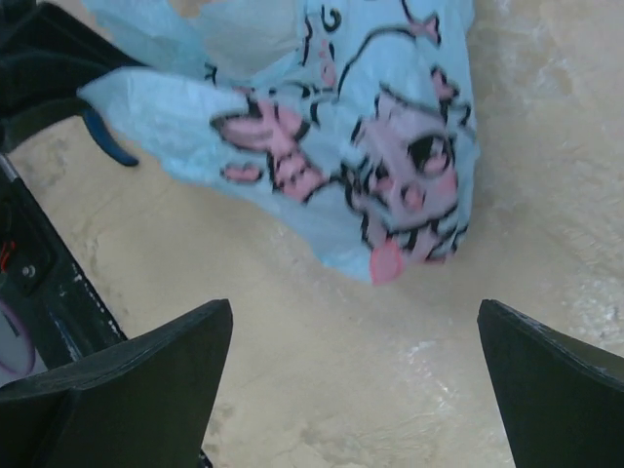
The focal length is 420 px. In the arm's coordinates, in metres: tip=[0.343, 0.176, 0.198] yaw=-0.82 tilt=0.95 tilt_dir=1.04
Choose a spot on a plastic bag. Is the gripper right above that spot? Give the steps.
Plastic bag: pixel (332, 138)
Where the gripper would land: (445, 294)
Offset right in the picture ≈ -0.028 m
Offset up in the picture ≈ 0.080 m
Picture right, in the arm's axes = (cos(yaw), sin(yaw)) = (cos(-0.82), sin(-0.82)) = (0.682, -0.731)
Picture up, in the arm's axes = (-sin(yaw), cos(yaw)) = (0.731, 0.682)
Move = offset right · picture right + offset up · picture up = -0.028 · (0.682, -0.731) + 0.080 · (0.731, 0.682) = (0.039, 0.075) m
Target = tip + move = (0.343, 0.176) + (0.039, 0.075) = (0.382, 0.251) m
Length of the move = √(0.039² + 0.075²) = 0.085 m
Lined up (within 0.02 m)? 0.085 ≥ 0.02, so no
